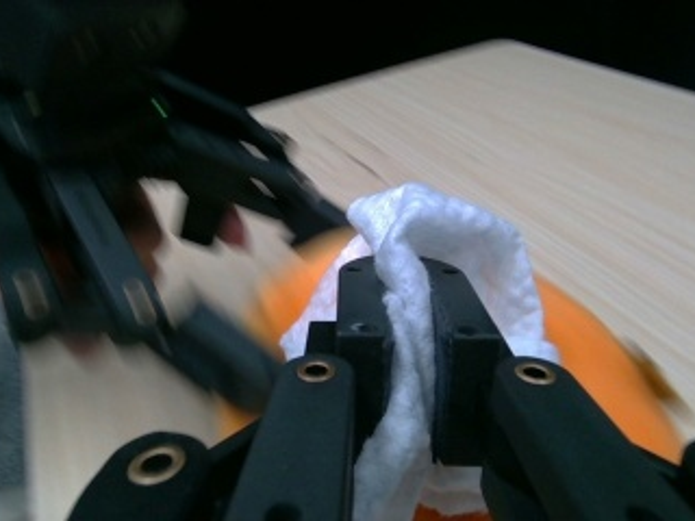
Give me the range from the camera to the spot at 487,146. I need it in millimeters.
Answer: 407 millimetres
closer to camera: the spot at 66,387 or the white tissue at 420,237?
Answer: the white tissue at 420,237
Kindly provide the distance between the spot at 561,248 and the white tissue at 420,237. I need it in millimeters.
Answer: 222 millimetres
